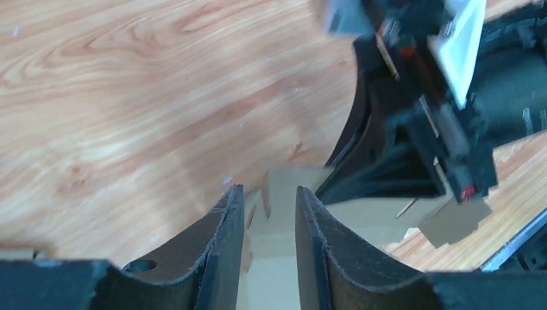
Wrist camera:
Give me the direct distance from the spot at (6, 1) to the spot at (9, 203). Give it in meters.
Roughly 0.171 meters.
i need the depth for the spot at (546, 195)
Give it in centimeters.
It's about 44.1 centimeters away.
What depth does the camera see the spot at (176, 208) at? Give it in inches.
It's 12.7 inches away.
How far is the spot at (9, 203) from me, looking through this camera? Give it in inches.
11.3 inches, roughly.
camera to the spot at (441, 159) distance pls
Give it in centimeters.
Somewhere near 17.8 centimeters.
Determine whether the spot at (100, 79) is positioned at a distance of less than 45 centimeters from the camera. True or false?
True
